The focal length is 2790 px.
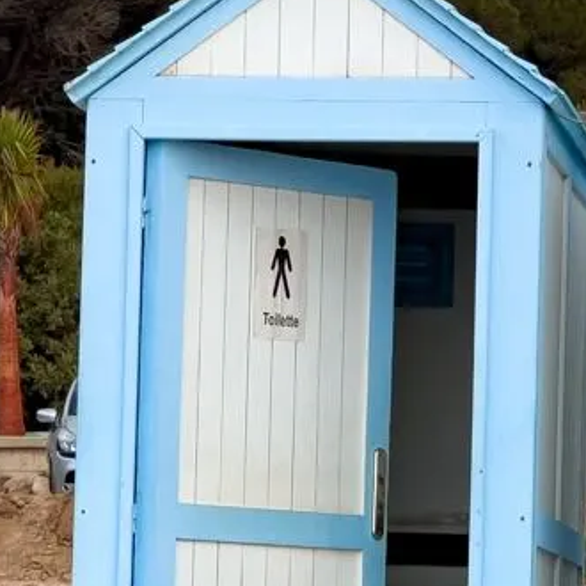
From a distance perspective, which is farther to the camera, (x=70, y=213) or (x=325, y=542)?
(x=70, y=213)

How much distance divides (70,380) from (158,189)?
2685 centimetres

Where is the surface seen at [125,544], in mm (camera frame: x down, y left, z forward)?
(664, 443, 7438)

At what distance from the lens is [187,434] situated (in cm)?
760

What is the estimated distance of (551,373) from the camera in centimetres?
777

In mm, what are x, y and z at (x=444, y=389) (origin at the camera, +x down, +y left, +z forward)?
(313, -491, 9042)

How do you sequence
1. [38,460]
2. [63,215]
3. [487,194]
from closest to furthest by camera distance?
[487,194]
[38,460]
[63,215]

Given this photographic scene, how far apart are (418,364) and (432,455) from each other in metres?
0.30

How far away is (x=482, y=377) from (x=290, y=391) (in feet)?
2.39

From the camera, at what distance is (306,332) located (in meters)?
7.88

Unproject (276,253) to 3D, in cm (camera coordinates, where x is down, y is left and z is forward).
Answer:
(-11, 5, 779)

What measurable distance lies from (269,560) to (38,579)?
11.9 meters

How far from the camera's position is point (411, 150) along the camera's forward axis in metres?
8.36

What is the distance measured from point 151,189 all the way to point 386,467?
1144 millimetres

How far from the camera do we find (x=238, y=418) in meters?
7.71

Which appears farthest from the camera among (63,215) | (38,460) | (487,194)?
(63,215)

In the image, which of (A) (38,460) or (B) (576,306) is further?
(A) (38,460)

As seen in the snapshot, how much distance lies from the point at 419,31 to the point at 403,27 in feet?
0.16

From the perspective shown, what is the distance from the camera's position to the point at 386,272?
8.08 meters

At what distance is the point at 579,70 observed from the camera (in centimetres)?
4755

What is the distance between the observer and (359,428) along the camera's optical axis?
799cm

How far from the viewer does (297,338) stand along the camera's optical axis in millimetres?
7866

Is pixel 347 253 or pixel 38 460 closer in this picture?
pixel 347 253
